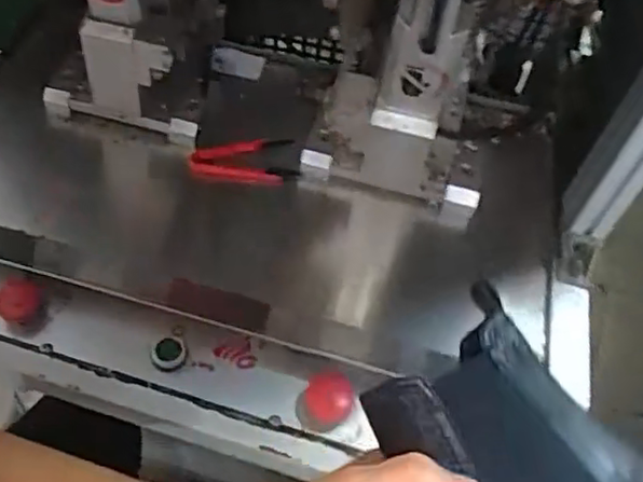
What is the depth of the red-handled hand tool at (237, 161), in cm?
73.0
